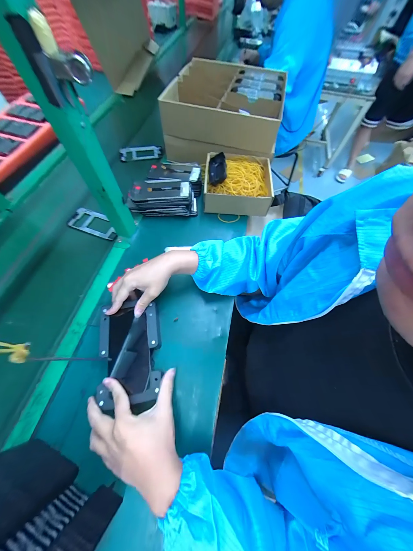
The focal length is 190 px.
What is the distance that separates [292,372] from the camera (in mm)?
257

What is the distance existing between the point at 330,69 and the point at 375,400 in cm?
211.4

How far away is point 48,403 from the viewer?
0.347 m

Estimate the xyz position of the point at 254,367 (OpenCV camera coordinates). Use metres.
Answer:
(0.100, 0.191, 0.387)

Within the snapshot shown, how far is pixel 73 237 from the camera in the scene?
0.533m

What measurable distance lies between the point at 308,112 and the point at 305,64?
0.734ft

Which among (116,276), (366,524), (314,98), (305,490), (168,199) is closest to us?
(366,524)

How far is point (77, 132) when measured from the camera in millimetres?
291

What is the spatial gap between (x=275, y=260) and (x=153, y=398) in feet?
1.083

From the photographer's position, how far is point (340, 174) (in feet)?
6.002

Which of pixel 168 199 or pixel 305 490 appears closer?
pixel 305 490

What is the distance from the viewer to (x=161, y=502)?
22.7cm

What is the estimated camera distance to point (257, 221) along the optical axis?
63.4cm

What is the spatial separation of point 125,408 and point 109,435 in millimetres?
36

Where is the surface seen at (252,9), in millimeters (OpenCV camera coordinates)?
(313, -1822, 1274)

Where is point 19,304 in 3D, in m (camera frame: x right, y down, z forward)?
(-0.435, 0.068, 0.434)

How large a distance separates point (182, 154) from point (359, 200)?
2.088 ft

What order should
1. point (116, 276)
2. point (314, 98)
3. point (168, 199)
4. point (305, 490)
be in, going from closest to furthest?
1. point (305, 490)
2. point (116, 276)
3. point (168, 199)
4. point (314, 98)

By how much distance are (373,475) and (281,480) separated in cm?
18.3

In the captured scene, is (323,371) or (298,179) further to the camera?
(298,179)

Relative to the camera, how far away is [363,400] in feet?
0.539

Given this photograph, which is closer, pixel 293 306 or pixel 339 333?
pixel 339 333

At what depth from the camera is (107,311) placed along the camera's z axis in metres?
0.382
